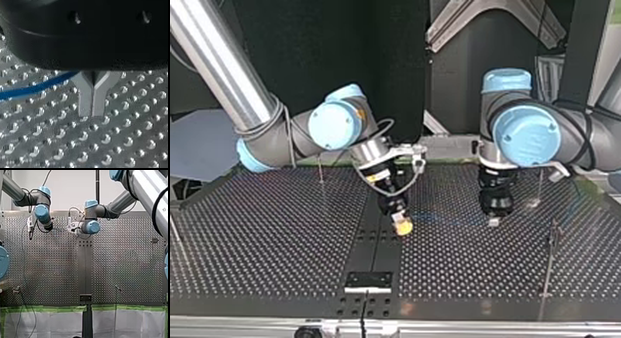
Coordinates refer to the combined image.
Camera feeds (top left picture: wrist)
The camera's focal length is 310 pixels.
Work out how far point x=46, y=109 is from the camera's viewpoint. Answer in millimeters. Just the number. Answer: 280
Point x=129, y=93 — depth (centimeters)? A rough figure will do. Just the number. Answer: 31
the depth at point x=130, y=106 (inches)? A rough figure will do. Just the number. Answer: 12
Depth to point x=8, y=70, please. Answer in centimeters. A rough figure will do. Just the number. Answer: 30
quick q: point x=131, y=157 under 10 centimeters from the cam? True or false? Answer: False
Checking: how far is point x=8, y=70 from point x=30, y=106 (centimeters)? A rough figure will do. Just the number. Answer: 5
